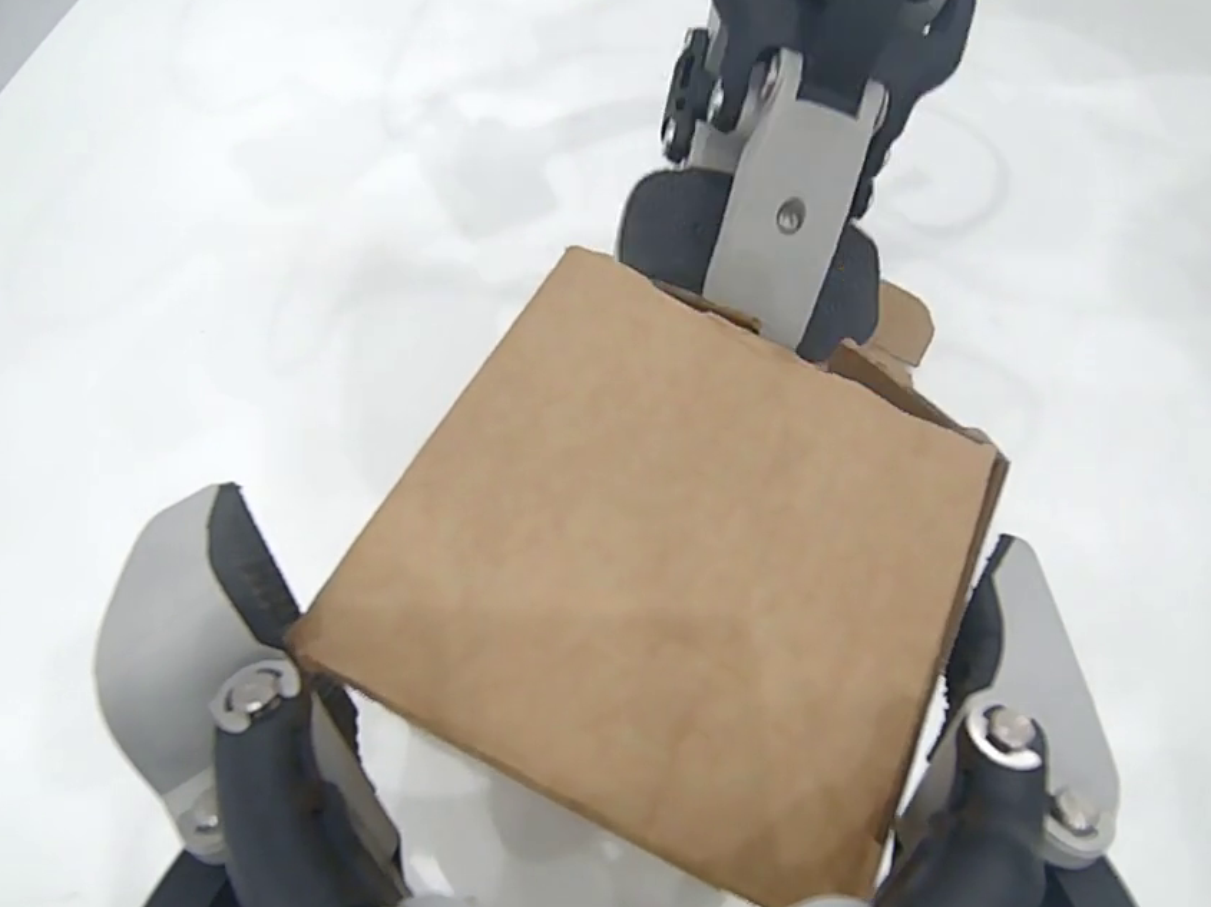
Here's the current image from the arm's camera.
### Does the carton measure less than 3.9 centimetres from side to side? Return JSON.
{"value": false}

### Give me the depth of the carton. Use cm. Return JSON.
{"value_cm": 9.4}

